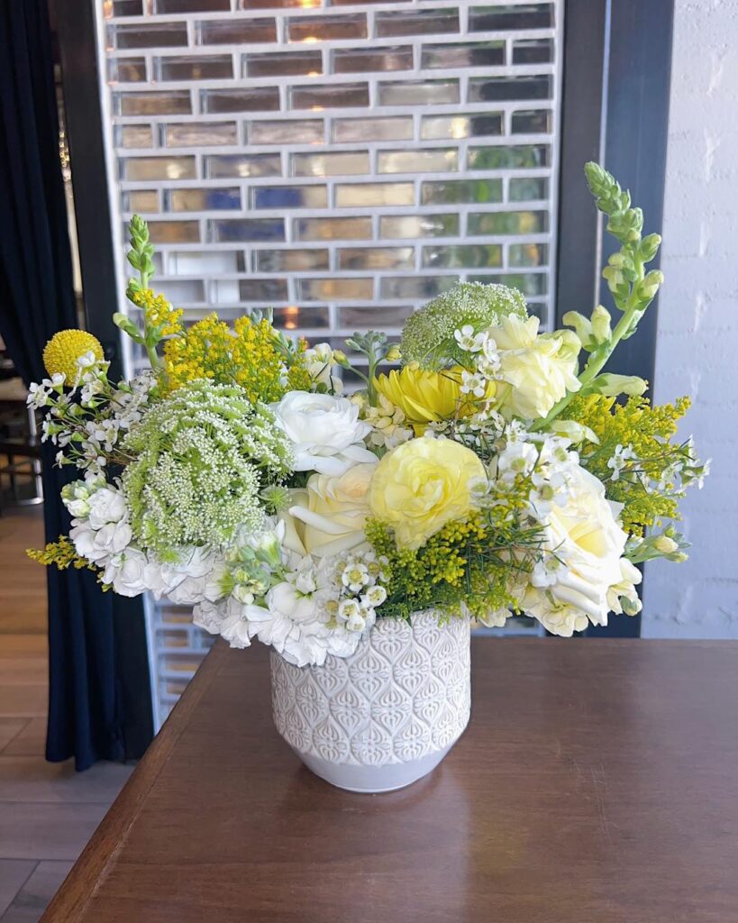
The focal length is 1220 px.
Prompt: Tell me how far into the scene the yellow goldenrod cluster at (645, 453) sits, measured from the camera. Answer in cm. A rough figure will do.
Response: Around 75 cm.

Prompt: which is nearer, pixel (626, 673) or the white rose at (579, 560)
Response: The closer one is the white rose at (579, 560).

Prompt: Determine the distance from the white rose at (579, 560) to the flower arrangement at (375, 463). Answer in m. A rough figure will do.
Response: About 0.14 m.

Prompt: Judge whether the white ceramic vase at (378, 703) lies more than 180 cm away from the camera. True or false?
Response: False.

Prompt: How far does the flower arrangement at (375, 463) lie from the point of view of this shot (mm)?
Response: Estimated at 736 mm.

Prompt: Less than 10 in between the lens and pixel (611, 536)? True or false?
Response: False.

